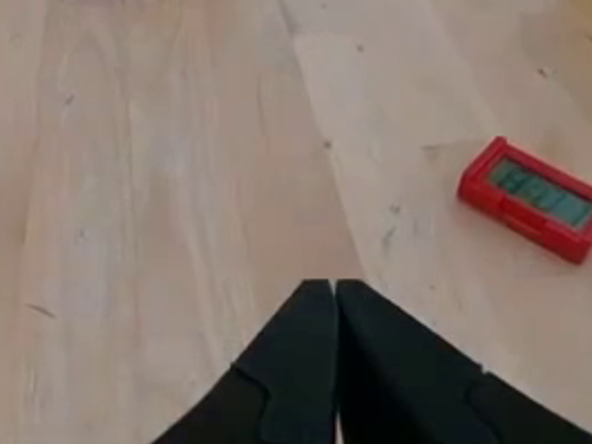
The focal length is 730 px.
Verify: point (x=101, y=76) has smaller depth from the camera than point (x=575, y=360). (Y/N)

N

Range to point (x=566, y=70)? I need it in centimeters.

41.3

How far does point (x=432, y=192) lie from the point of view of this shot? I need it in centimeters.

34.3

